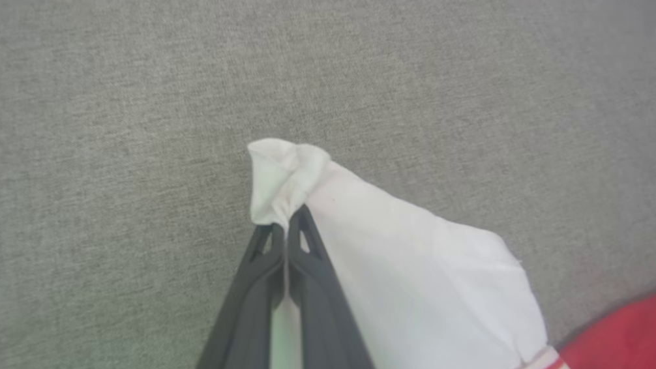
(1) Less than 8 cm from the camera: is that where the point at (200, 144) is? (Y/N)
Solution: N
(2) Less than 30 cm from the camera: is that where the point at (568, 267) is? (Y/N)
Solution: Y
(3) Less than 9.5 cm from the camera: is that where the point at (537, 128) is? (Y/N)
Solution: N
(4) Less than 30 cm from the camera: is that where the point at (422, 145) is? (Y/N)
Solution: Y
